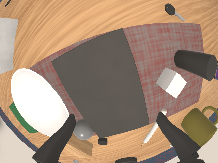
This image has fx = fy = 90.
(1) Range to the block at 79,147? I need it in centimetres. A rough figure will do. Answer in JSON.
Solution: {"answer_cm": 17}
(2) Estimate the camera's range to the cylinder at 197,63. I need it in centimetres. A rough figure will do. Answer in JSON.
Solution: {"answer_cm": 8}
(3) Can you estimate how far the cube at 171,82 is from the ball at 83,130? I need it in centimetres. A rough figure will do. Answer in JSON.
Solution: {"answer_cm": 16}
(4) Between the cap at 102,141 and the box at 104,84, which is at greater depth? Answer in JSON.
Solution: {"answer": "cap"}
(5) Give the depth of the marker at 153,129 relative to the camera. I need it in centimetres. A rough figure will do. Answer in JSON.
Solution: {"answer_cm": 17}
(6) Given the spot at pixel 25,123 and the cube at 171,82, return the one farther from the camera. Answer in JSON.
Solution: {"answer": "spot at pixel 25,123"}
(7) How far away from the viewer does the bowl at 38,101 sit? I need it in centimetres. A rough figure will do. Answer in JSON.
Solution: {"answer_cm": 16}
